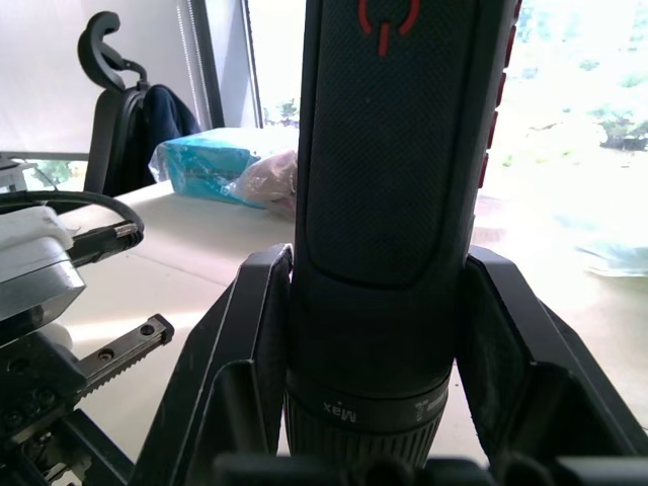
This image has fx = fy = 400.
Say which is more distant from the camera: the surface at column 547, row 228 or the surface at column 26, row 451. That's the surface at column 547, row 228.
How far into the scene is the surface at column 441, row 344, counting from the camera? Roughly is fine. The camera is 8cm from the surface at column 441, row 344.
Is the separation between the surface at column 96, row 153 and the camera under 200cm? Yes.
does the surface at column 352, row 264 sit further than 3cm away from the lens Yes.
